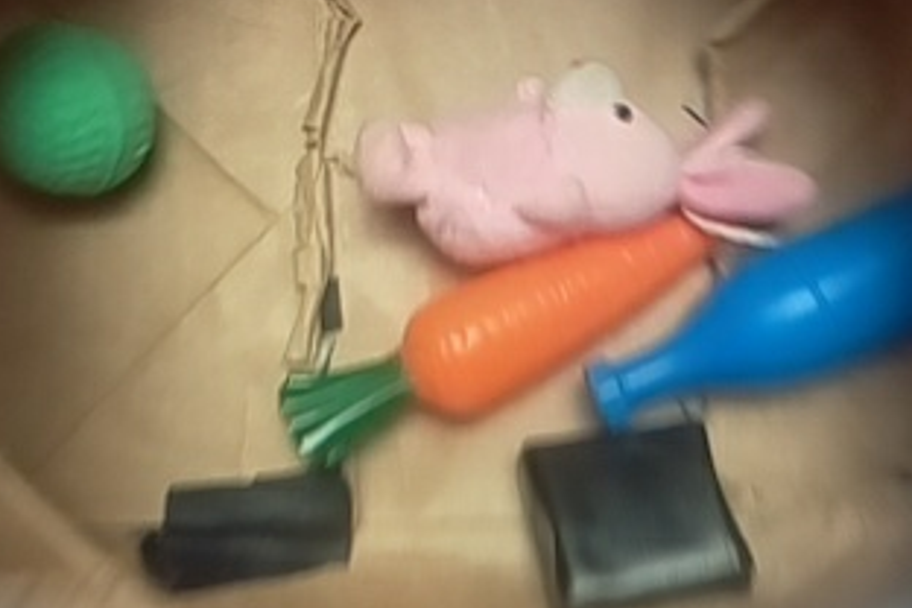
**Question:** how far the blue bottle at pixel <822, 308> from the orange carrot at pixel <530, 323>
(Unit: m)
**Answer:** 0.069 m

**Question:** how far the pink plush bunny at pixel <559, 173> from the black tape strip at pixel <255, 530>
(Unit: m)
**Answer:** 0.117 m

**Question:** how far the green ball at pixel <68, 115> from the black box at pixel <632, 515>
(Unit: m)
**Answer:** 0.159 m

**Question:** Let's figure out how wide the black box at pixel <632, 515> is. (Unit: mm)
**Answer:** 47 mm

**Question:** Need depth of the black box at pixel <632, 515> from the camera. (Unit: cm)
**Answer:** 22.8 cm

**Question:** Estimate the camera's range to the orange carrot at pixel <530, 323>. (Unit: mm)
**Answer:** 234 mm

